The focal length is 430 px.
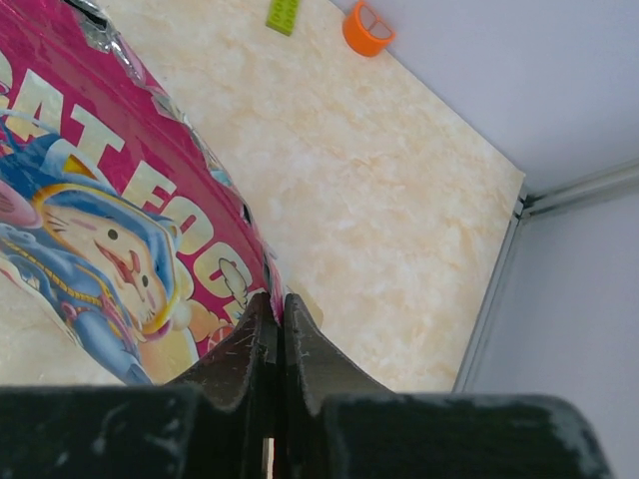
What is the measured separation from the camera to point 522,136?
0.616m

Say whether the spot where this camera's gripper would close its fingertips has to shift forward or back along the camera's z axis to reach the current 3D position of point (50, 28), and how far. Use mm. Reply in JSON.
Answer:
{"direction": "back", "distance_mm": 28}

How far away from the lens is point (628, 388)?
0.441 metres

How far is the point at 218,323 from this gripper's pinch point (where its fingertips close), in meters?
0.031

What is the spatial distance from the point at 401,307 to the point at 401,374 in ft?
0.249

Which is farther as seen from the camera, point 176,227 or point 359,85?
point 359,85

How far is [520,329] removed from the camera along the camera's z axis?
58.9 cm

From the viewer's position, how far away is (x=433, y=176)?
0.583 m

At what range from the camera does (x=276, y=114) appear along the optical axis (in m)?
0.492

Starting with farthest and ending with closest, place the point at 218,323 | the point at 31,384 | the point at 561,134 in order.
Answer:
the point at 561,134
the point at 31,384
the point at 218,323

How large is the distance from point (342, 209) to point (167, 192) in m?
0.375

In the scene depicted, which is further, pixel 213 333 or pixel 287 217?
pixel 287 217

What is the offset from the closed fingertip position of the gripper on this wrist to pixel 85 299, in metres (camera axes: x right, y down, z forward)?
(-0.106, 0.009, 0.063)

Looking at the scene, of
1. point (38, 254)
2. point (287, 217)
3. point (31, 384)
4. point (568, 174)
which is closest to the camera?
point (38, 254)

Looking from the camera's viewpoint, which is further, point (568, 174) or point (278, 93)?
point (568, 174)

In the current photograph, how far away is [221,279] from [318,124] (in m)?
0.397

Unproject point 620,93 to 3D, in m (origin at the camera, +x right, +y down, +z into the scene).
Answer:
(0.342, -0.167, 0.512)

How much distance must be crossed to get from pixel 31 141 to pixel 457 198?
53.1 centimetres

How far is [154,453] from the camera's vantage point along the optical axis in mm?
29

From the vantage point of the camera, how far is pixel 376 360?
0.485 m

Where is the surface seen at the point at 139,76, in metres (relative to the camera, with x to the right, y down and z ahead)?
(-0.052, -0.047, 0.120)

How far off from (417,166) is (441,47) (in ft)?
0.499

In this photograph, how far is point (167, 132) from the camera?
0.127m

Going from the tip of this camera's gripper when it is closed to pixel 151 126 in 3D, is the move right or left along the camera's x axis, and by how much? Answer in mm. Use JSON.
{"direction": "left", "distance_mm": 37}

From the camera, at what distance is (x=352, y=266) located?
19.54 inches

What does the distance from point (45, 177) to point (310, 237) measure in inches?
13.09

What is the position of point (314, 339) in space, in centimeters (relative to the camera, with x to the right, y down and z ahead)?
(-0.1, 2.3, 10.1)
